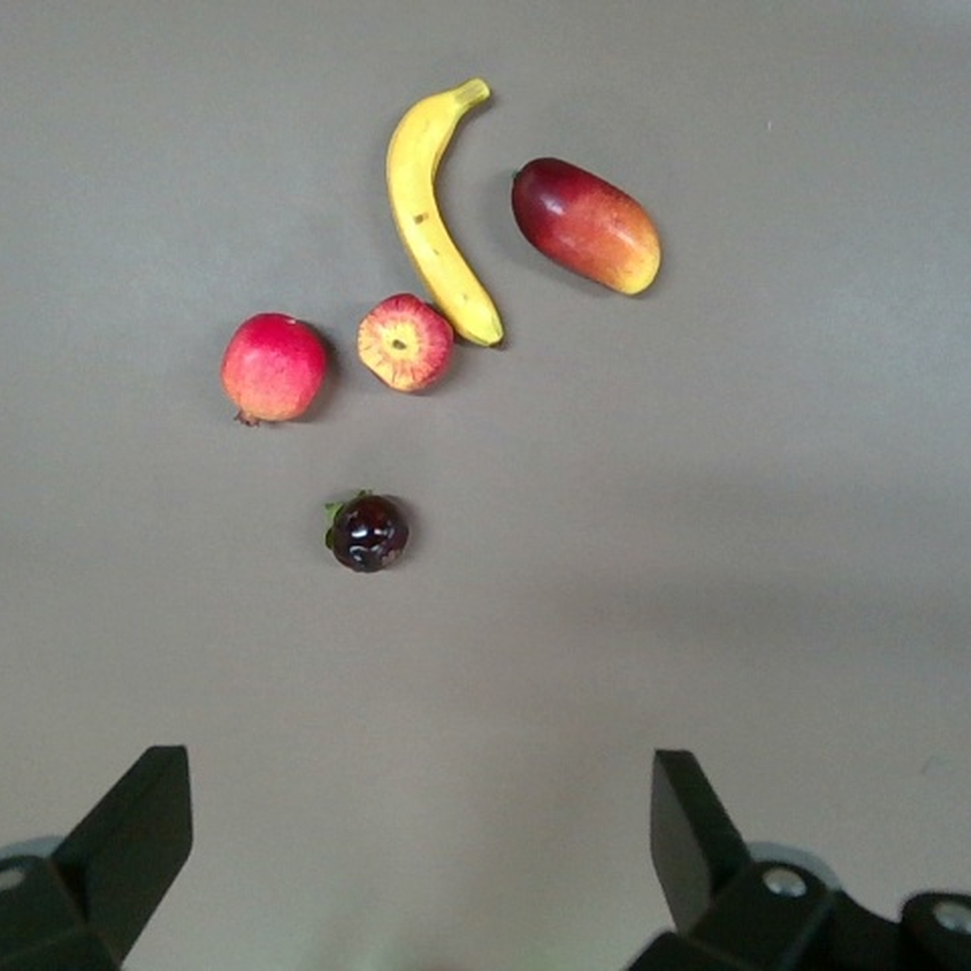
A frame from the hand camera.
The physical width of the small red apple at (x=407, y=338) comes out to 6.7 cm.
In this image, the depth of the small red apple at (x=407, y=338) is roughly 55.4 cm.
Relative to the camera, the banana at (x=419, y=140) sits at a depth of 55.8 cm.
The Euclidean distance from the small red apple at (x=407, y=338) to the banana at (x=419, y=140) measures 14.4 cm.
